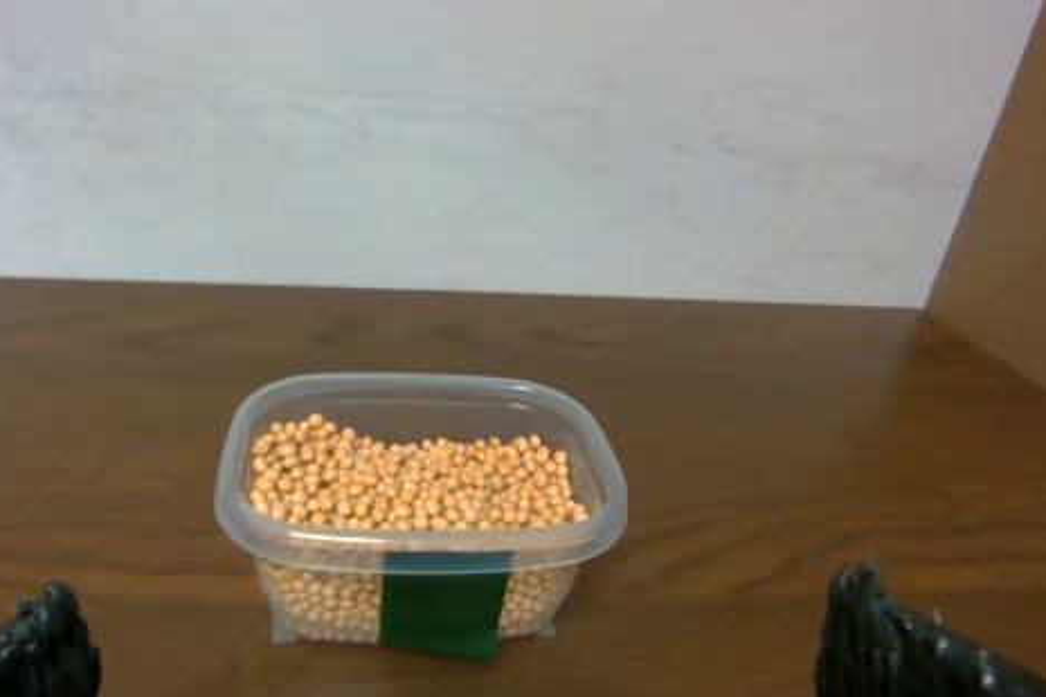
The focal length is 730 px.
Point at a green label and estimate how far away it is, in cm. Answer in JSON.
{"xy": [439, 608], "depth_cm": 27.8}
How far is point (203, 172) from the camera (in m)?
0.55
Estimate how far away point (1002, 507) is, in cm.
42.0
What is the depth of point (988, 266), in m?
0.62
